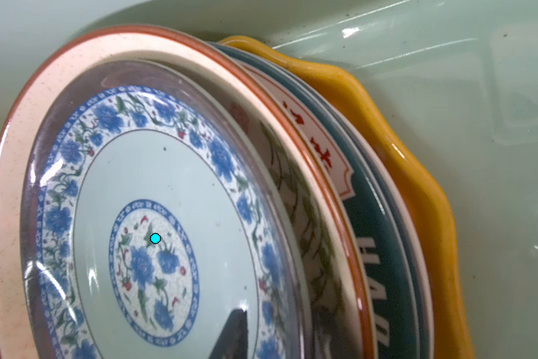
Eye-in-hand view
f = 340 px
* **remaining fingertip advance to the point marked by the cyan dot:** 3.9 cm
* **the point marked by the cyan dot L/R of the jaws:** left
